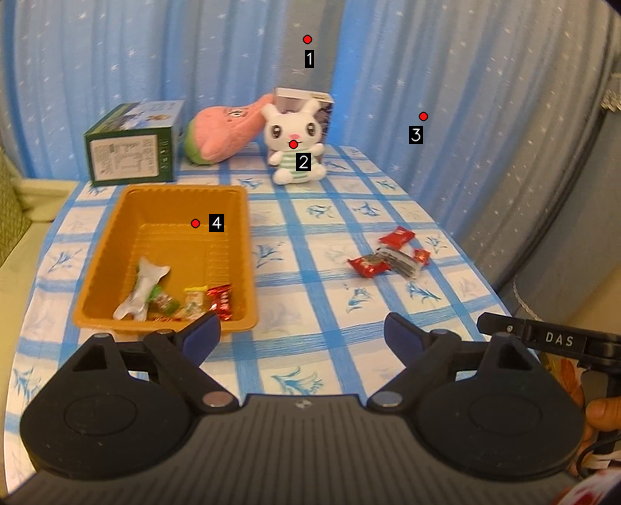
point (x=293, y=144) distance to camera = 58.8 centimetres
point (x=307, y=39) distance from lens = 64.8 centimetres
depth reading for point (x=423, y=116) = 83.4 centimetres
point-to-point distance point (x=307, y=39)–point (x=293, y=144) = 35.4 centimetres
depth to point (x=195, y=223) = 47.6 centimetres
